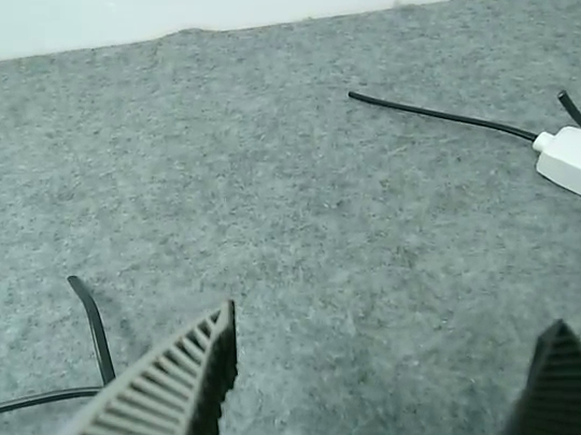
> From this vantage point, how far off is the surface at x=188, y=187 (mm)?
The distance from the camera to the surface at x=188, y=187 comes out to 307 mm.
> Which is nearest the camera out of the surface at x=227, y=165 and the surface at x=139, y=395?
In the comparison between the surface at x=227, y=165 and the surface at x=139, y=395, the closer to the camera is the surface at x=139, y=395.
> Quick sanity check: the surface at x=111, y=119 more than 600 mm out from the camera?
nope
